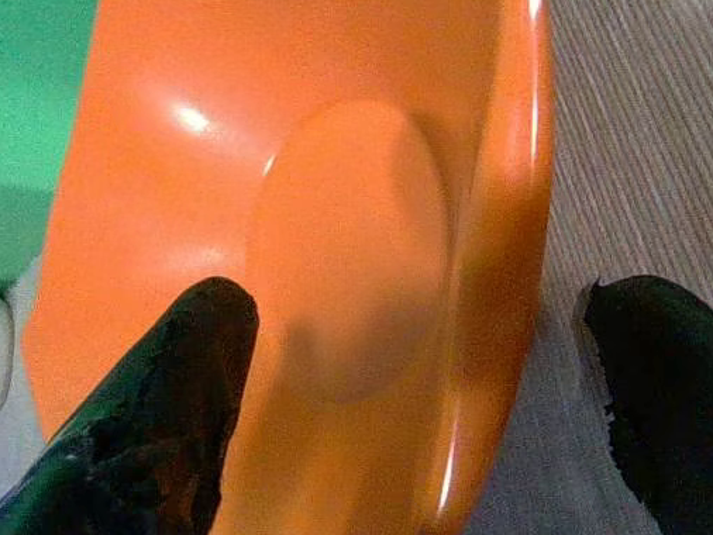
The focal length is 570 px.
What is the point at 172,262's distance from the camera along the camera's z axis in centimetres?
20.3

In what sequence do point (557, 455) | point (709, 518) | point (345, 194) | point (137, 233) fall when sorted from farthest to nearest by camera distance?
point (137, 233)
point (345, 194)
point (557, 455)
point (709, 518)

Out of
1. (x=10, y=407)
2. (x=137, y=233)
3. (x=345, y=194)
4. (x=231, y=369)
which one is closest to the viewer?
(x=231, y=369)

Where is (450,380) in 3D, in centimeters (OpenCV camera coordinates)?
(1.2, 1.4, 7.0)

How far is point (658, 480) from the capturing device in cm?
7.9

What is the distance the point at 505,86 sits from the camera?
0.220ft

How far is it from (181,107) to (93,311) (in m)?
0.078

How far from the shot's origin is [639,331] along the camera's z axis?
0.270 ft

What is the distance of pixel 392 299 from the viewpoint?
6.04 inches

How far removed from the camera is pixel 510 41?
66 millimetres

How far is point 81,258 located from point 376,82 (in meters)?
0.122

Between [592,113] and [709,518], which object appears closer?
[709,518]

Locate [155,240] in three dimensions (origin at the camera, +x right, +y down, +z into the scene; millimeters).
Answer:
(-71, -10, 206)

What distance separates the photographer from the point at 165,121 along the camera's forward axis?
197 millimetres

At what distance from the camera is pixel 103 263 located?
8.12 inches

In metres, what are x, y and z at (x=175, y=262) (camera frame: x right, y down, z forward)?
(-0.063, -0.002, 0.203)

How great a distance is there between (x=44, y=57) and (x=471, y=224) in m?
0.232

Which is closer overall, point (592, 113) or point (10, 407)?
point (592, 113)

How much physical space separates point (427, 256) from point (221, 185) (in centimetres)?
9.0

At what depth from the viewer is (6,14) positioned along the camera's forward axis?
0.697 feet

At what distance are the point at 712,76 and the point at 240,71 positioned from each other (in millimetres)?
142

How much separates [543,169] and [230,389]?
5.6 centimetres

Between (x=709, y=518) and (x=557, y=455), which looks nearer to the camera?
(x=709, y=518)
